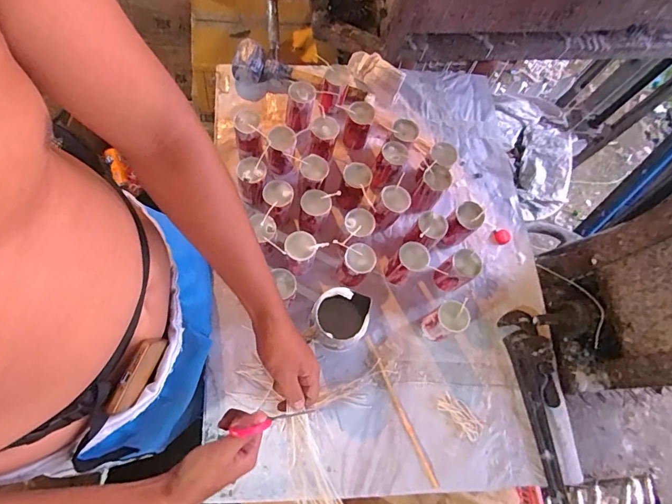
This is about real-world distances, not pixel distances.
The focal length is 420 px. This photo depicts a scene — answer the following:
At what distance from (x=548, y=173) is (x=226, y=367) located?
0.888m

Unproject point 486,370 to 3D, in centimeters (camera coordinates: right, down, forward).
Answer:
(25.3, 20.3, 73.4)

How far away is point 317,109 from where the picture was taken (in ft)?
2.685

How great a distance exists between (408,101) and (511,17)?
242mm

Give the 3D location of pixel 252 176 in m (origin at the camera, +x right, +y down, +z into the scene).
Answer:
(-0.144, -0.129, 0.698)

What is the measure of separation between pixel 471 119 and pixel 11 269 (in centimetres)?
87.8

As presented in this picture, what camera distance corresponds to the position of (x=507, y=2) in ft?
2.688

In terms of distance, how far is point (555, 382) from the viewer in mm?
738

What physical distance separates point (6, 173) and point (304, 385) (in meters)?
0.393

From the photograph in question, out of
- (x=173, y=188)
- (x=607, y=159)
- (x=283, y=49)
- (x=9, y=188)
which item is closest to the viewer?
(x=9, y=188)

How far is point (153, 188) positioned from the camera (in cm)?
42.0

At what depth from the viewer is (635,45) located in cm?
101.3

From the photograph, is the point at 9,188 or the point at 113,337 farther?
the point at 113,337

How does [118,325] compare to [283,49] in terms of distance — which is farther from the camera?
[283,49]

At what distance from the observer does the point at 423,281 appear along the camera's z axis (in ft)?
2.539

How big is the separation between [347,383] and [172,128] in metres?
0.486

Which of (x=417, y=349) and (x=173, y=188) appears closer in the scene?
(x=173, y=188)

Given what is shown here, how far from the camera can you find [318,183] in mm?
723

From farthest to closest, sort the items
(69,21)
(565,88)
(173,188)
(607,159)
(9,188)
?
1. (607,159)
2. (565,88)
3. (173,188)
4. (69,21)
5. (9,188)

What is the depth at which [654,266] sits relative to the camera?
2.209 feet

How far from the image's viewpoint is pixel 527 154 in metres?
1.074

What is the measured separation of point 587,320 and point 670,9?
70.4cm

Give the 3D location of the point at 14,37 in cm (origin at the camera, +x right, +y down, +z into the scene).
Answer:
(-19.5, -13.0, 23.4)
